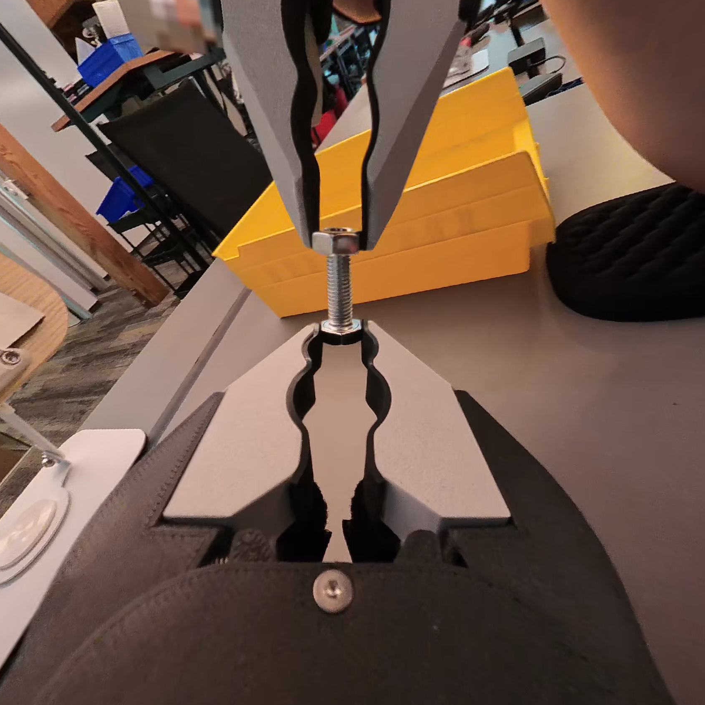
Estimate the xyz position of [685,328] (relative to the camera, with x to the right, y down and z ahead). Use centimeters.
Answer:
(19.5, -1.4, 20.3)

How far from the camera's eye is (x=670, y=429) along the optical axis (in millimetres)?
172

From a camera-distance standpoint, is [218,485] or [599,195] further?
[599,195]

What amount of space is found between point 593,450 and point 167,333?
1.758 feet

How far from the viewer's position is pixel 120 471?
324 millimetres

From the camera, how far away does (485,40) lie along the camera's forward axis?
1096 mm

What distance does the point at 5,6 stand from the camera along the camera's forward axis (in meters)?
3.667

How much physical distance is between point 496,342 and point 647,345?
0.271 ft

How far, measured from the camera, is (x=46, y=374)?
113.76 inches

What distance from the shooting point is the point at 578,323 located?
23.4 centimetres

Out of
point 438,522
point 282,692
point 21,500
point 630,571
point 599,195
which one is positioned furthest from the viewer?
point 21,500

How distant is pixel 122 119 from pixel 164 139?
93 millimetres

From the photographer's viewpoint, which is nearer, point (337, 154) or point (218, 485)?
point (218, 485)

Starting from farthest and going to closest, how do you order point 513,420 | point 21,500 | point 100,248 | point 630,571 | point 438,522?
point 100,248 > point 21,500 > point 513,420 > point 630,571 > point 438,522

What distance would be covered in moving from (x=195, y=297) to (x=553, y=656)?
24.15 inches

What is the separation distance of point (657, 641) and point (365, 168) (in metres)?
0.200

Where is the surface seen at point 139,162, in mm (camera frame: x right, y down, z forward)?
(-478, -427, 747)

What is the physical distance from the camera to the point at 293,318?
39.2 cm

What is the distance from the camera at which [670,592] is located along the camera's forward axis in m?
0.135

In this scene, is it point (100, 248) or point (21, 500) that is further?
point (100, 248)

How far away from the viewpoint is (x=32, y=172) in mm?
2145

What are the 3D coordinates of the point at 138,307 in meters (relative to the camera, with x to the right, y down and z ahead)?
(-1.956, -0.410, 3.017)

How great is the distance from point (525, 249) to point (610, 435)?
150 millimetres
